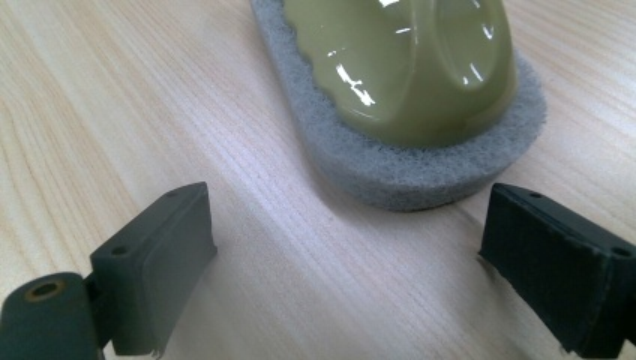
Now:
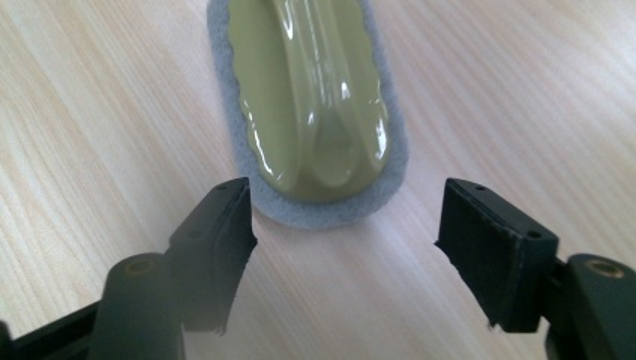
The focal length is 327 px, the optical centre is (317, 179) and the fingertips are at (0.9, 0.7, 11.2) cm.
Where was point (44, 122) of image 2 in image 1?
[39, 121]
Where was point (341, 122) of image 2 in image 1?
out of view
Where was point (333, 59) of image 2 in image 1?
out of view
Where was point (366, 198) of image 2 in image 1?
[504, 133]
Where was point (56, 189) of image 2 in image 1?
[37, 199]
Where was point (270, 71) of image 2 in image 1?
out of view
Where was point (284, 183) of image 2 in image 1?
[381, 117]
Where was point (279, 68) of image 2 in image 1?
out of view
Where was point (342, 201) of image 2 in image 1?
[470, 140]
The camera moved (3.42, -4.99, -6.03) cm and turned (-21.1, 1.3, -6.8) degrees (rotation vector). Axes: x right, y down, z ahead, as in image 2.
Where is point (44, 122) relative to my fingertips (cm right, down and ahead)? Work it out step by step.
Same point in image 1: (39, 121)
Lens distortion: small
Corrected for the turn = (39, 121) rotated by (21.1, -1.3, 6.8) degrees = (-7, -64)
Disparity in y = -64 - 122 = -186 px
Pixels from centre = -64 - 179 = -243 px
Depth = (focal length · move down - pixels from centre · move ahead) / disparity = (327 · (-4.99) - (-243) · (-6.03)) / (-186) = (-1631.73 - 1465.29) / (-186) = -3097.02 / (-186) = 16.7 cm
Right of the camera ≈ -14.1 cm
Down from the camera ≈ -3.0 cm
Offset = (right, down, depth) - fingertips = (-14.1, -3.0, 16.7) - (0.9, 0.7, 11.2) = (-15.0, -3.7, 5.5) cm
If I closed now, would that point be between the fingertips? no
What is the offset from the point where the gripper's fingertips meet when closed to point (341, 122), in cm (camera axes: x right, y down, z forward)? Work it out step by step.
Same point in image 1: out of view, so can't triangulate
Estimated depth ≈ 12.5 cm
Right of the camera = (x - centre x) · depth / focal length = (341 - 317) · 12.5 / 327 = 0.9 cm
Down from the camera = (y - centre y) · depth / focal length = (122 - 179) · 12.5 / 327 = -2.2 cm
Offset = (right, down, depth) - fingertips = (0.9, -2.2, 12.5) - (0.9, 0.7, 11.2) = (0.0, -2.9, 1.3) cm
If I closed now, would that point be between the fingertips? no
